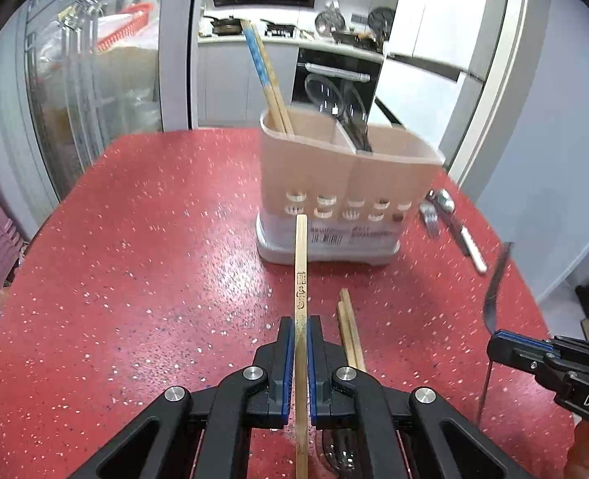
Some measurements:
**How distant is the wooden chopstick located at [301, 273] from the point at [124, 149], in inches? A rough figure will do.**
17 inches

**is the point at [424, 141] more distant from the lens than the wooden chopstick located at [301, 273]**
yes

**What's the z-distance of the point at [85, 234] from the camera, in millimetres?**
206 millimetres

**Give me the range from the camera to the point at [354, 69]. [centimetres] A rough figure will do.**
147 centimetres

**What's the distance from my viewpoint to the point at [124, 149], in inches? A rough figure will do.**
14 inches

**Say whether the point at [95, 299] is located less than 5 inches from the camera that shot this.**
no

